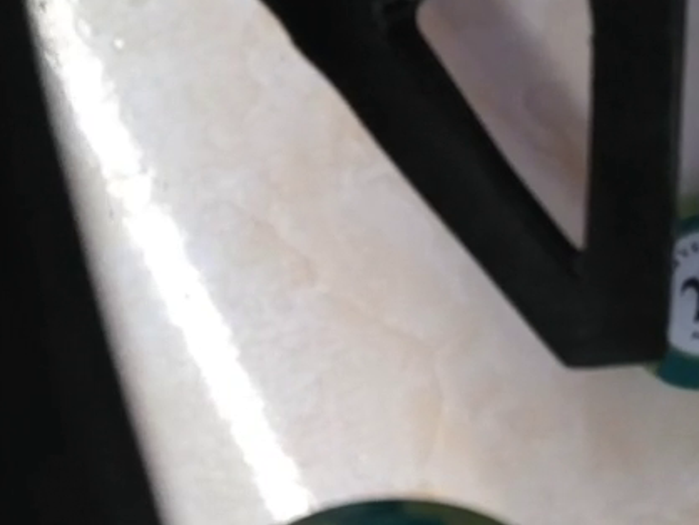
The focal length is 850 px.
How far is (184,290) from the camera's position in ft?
0.59

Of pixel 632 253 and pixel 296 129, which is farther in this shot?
pixel 296 129

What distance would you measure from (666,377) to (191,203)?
0.10m

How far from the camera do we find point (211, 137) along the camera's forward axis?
174 mm

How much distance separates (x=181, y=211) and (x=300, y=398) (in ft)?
0.15

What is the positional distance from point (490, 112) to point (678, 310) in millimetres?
55

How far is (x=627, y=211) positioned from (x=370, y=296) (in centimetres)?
7.7

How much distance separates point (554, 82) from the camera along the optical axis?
0.547 feet

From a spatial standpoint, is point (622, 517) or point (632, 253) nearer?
point (632, 253)

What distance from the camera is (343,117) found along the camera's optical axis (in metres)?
0.17

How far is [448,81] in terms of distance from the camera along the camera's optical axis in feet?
0.41

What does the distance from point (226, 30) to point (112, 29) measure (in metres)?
0.03

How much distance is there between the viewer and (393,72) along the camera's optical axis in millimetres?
120

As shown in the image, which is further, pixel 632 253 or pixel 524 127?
pixel 524 127

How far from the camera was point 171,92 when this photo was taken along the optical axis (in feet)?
0.57

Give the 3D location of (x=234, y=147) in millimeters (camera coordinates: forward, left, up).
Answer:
(174, 24, 24)

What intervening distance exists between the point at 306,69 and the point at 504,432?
3.42 inches

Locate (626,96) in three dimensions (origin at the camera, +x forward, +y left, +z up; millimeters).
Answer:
(104, -35, 21)

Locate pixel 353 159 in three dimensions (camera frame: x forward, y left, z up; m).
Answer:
(0.173, -0.001, 0.021)

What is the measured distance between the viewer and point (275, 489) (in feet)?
0.61

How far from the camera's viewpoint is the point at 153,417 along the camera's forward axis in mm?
186
